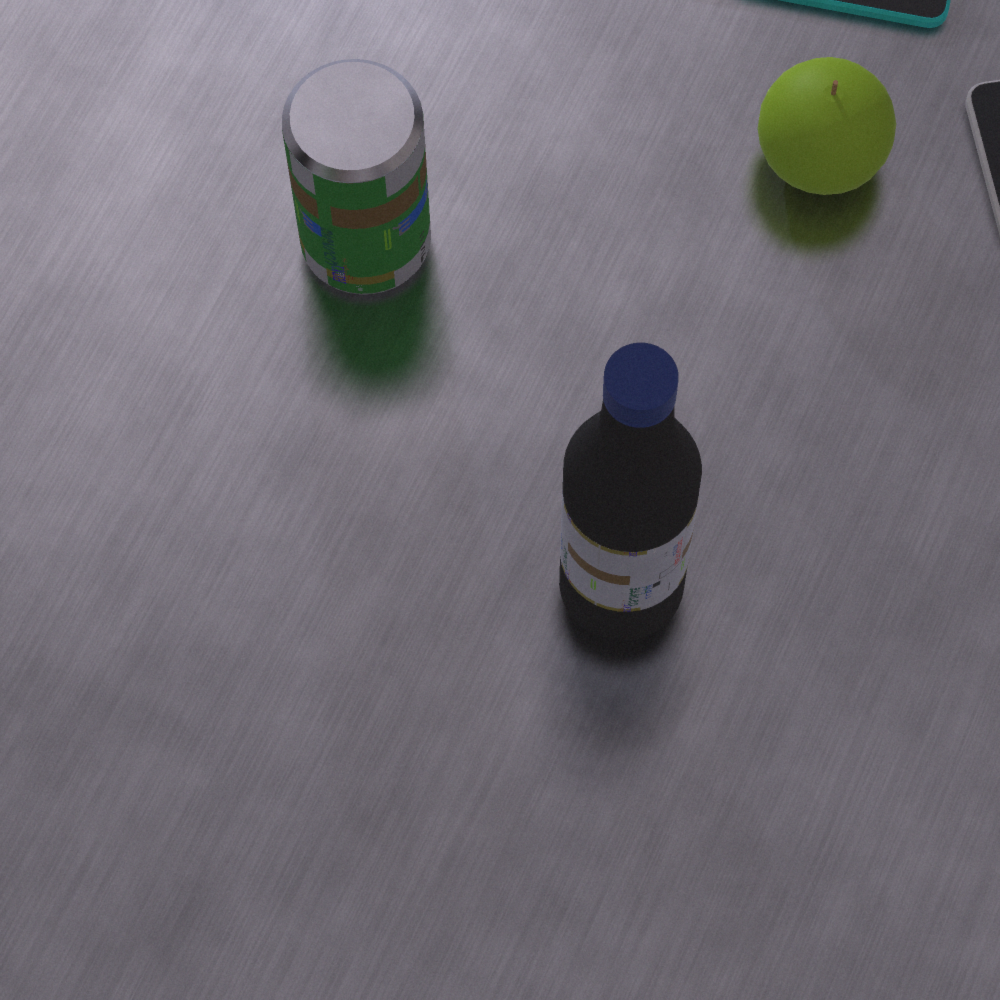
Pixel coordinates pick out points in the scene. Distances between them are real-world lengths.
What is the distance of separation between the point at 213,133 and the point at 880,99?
1.116 feet

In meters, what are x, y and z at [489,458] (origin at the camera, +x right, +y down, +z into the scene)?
(-0.005, -0.020, 1.328)

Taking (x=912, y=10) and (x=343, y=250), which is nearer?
(x=343, y=250)

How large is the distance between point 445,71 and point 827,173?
21.2 centimetres

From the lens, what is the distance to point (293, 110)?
4.143 ft

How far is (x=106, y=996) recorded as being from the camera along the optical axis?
122.7 cm

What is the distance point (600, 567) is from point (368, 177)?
0.21 meters

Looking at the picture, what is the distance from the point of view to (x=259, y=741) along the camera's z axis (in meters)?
1.27

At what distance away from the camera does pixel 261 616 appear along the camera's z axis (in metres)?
1.30

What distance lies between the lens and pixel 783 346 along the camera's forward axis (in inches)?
53.13

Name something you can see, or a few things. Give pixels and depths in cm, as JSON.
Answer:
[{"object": "bottle", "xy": [629, 501], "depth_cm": 114.9}]

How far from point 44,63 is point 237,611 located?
1.063ft

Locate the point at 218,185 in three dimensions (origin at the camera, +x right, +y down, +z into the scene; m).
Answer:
(-0.144, -0.160, 1.387)

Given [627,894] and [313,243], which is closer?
[627,894]

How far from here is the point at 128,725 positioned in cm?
127.6

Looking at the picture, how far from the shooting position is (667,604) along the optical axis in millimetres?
1267

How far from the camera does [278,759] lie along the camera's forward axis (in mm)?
1269
